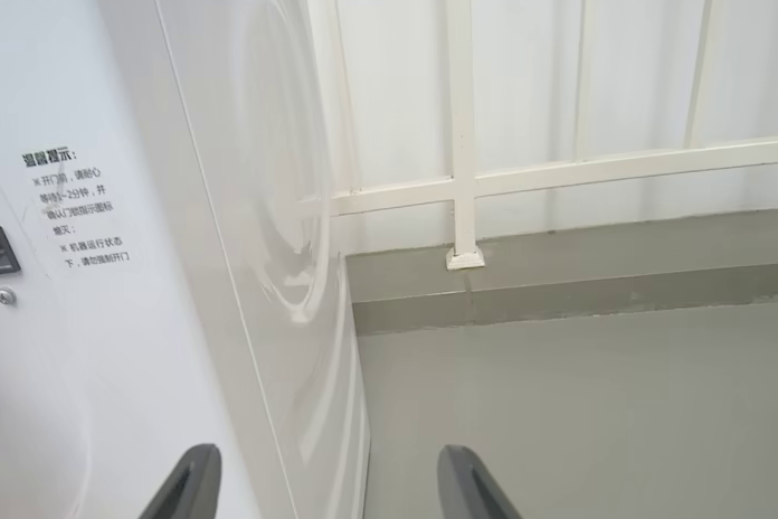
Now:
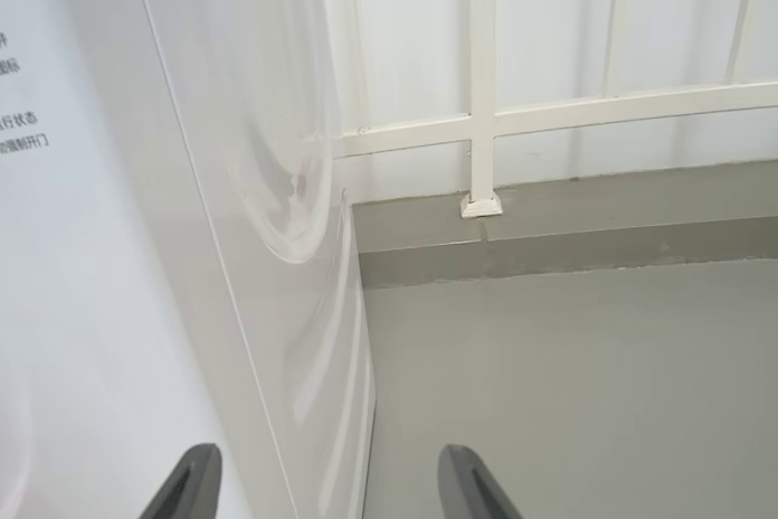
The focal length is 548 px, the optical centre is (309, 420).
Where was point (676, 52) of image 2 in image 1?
[639, 120]
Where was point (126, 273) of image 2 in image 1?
[180, 349]
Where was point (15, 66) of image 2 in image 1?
[109, 206]
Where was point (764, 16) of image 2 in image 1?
[716, 88]
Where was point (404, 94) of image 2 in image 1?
[392, 159]
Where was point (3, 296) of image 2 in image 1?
[79, 365]
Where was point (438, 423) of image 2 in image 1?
[429, 461]
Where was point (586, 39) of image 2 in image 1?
[556, 110]
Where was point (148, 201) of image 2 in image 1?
[198, 296]
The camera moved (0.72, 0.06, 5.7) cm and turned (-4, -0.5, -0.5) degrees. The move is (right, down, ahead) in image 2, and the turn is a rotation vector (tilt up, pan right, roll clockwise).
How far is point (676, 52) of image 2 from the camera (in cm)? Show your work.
In image 1: (639, 120)
Lens distortion: too large to triangulate
Depth ≈ 88.7 cm
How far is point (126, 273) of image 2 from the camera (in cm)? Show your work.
In image 1: (180, 349)
Lens distortion: small
Without the rotation = (180, 349) rotated by (4, 0.5, 0.5) degrees = (184, 309)
Shift in x = 184 - 126 = 58 px
Pixels from centre = 184 - 309 = -125 px
Depth = (focal length * move right - pixels from centre * move ahead) / shift = (548 * 0.72 - (-125) * 5.7) / 58 = (394.56 - (-712.5)) / 58 = 1107.06 / 58 = 19.1 cm
